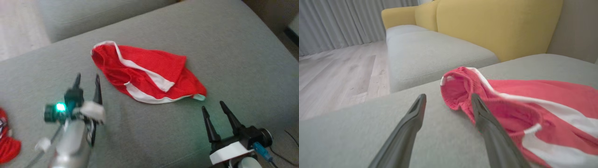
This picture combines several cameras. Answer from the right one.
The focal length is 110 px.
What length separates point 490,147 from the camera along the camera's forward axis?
0.225ft

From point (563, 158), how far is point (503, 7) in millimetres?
669

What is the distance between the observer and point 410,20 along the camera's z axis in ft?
7.536

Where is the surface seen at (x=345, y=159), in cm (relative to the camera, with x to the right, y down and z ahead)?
(-14.9, 10.3, 15.5)

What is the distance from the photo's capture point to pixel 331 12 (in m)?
2.334

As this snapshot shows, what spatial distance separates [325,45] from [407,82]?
3.628 meters

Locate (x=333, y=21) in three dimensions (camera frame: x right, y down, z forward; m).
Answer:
(-2.634, -1.540, 2.424)

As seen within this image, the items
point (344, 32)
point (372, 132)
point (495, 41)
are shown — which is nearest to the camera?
point (372, 132)

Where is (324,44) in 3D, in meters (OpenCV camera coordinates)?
(-2.951, -1.056, 2.528)

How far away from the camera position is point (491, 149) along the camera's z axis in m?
0.068

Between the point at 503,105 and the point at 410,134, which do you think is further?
the point at 503,105

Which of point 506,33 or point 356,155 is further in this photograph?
point 506,33

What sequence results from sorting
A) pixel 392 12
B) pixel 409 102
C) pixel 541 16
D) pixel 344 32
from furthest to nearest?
pixel 344 32 > pixel 392 12 > pixel 541 16 > pixel 409 102

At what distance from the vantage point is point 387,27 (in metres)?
2.256

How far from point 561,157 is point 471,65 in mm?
456

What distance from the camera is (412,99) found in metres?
0.266

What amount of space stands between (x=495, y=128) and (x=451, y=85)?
138mm

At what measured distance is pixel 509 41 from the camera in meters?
0.583

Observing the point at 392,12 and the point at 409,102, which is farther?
the point at 392,12

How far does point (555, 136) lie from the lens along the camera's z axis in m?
0.140

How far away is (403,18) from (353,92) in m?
1.894

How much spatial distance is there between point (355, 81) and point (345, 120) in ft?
4.088

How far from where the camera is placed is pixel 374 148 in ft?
0.548
